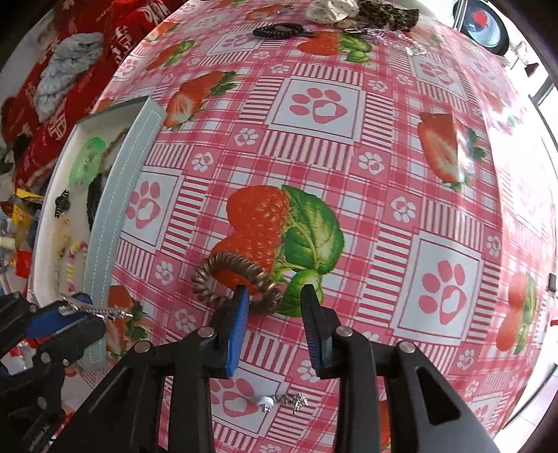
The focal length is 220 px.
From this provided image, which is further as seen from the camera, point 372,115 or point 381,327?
point 372,115

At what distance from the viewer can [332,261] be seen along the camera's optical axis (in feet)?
0.432

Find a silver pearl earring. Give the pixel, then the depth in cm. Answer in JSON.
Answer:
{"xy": [282, 400], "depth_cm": 12.0}

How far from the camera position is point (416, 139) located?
13.3 cm

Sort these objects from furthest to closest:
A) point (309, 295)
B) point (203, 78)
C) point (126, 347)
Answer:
point (203, 78), point (126, 347), point (309, 295)

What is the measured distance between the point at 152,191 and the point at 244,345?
15.0cm

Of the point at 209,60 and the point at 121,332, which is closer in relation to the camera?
the point at 121,332

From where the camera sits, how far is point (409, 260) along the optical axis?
12.2 centimetres

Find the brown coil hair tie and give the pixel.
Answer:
[237, 280]

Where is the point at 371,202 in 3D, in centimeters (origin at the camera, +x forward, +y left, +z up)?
(13.3, -6.6, 2.4)

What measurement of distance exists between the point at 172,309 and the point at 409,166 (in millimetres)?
212

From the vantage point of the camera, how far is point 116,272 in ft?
0.536

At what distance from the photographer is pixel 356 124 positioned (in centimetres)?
14.3

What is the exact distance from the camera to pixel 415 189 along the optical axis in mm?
128

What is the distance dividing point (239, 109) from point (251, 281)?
14.7 cm

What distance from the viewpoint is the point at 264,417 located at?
0.121 metres

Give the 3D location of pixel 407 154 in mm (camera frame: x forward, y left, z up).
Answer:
(133, -103, 64)

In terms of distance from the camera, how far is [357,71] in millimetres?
153

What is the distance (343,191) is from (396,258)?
57mm
